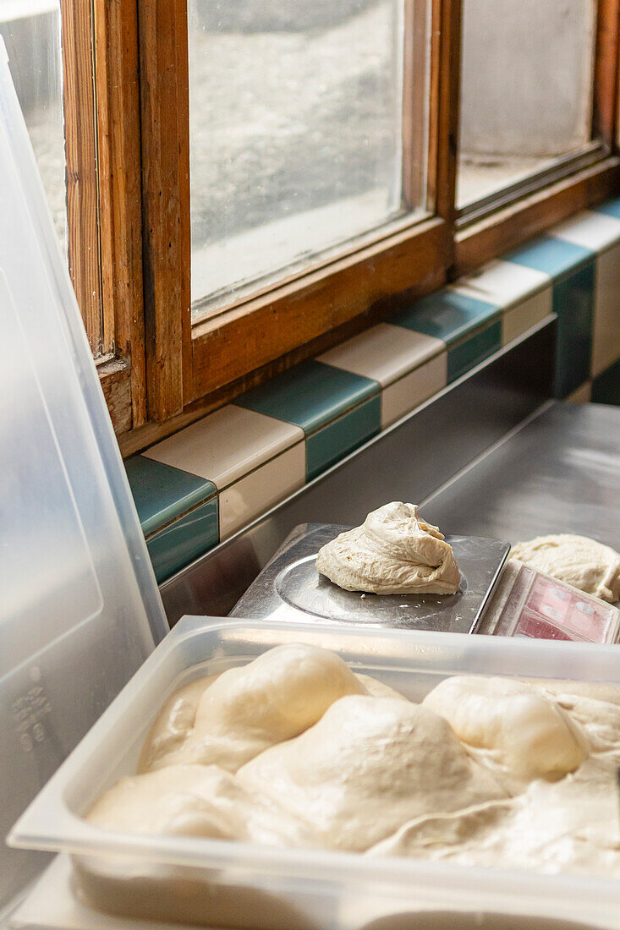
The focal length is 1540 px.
> How far is the white tile at (226, 445) from me, looking through this camera?
1) 5 feet
2) 9 feet
3) 14 feet
4) 3 feet
1) 5 feet
> Depth of the dough ball at (370, 770) from the viewer?
1) 2 feet
2) 4 feet
2) 4 feet
> camera to the spot at pixel (26, 53) distance pls
1) 3 feet
2) 5 feet
3) 7 feet
2) 5 feet
